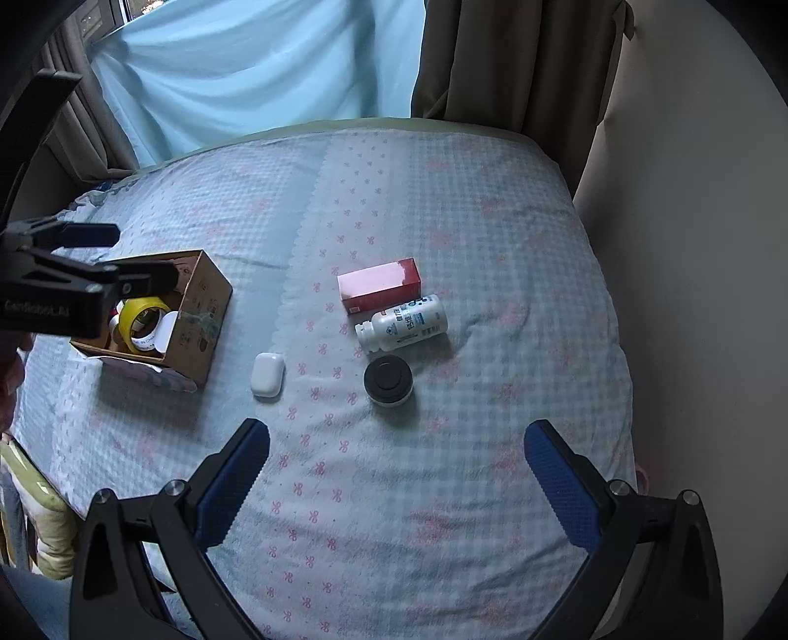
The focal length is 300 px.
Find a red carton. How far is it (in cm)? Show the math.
Position in the image: (395, 283)
Opposite edges: (341, 296), (419, 278)
Span in the image = sqrt((419 - 341)^2 + (296 - 278)^2) = 80 px
Physical span ≈ 9.9 cm
Depth = focal length * physical span / span in the image = 300 * 9.9 / 80 = 37.1 cm
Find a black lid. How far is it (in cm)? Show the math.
Position in the image: (387, 376)
Opposite edges: (364, 379), (412, 379)
Span in the image = 412 - 364 = 48 px
Physical span ≈ 5.1 cm
Depth = focal length * physical span / span in the image = 300 * 5.1 / 48 = 31.9 cm
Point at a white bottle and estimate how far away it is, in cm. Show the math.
Position in the image: (417, 321)
Opposite edges: (358, 340), (444, 311)
Span in the image = sqrt((444 - 358)^2 + (340 - 311)^2) = 91 px
Physical span ≈ 10.2 cm
Depth = focal length * physical span / span in the image = 300 * 10.2 / 91 = 33.6 cm
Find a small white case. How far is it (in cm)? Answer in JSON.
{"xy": [269, 365], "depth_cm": 35.9}
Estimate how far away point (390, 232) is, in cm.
44.6
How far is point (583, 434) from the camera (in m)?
0.305
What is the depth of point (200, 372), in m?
0.349
